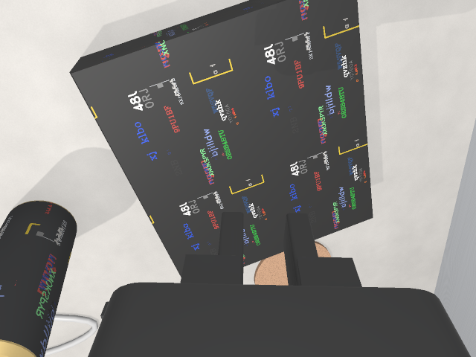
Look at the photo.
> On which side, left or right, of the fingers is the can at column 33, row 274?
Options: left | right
left
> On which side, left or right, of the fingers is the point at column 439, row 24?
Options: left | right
right
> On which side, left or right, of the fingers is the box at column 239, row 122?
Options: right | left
left
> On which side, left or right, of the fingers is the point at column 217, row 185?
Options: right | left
left
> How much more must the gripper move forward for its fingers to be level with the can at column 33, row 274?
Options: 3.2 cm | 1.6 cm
3.2 cm
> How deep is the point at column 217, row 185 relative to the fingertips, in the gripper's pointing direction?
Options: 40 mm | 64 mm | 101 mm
101 mm
